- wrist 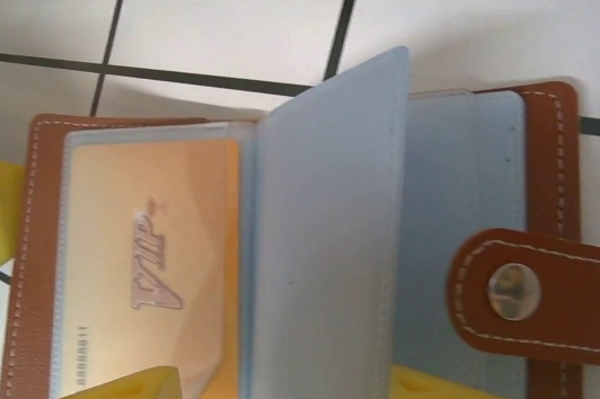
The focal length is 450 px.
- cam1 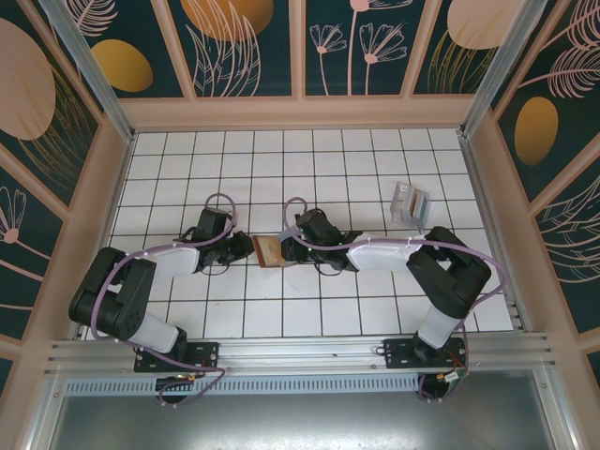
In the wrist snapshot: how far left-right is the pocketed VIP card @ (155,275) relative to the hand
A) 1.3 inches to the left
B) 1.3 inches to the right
A)
